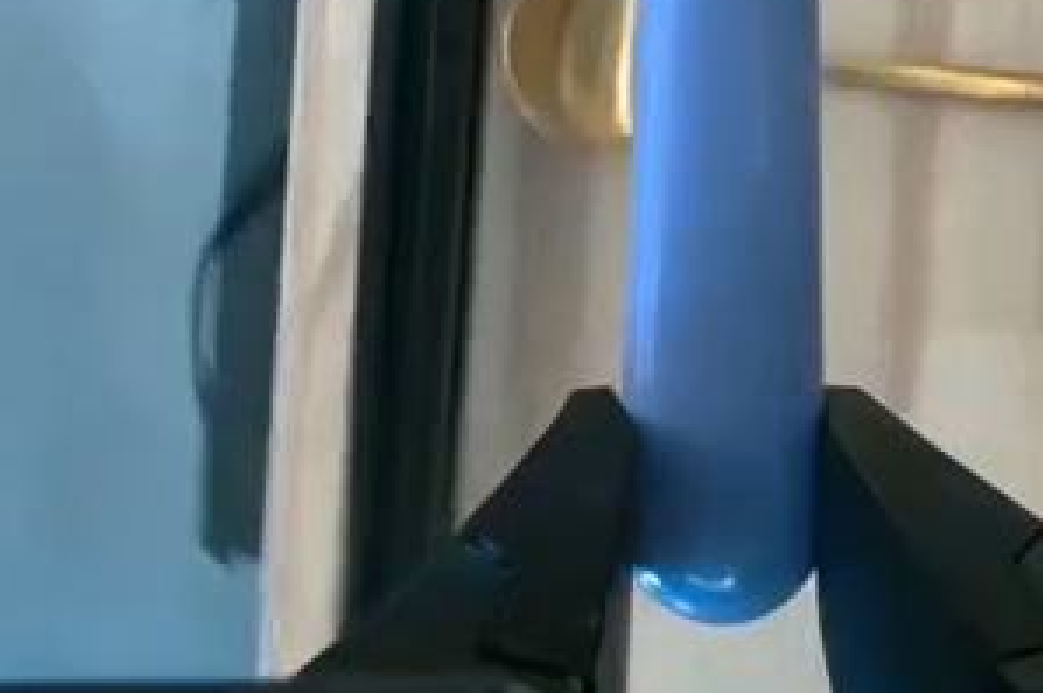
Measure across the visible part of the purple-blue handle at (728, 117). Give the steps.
Physical size ≈ 1.5 cm
Edges: (638, 117), (817, 117)
Apparent size = 817 - 638 = 179 px
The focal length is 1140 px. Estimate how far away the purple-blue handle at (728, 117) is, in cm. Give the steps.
Distance = focal length * physical size / apparent size = 1140 * 1.5 / 179 = 9.6 cm
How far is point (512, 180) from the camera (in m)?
0.238
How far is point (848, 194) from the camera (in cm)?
22.6
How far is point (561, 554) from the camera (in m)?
0.072
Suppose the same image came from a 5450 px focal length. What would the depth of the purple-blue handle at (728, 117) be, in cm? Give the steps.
Distance = focal length * physical size / apparent size = 5450 * 1.5 / 179 = 45.7 cm
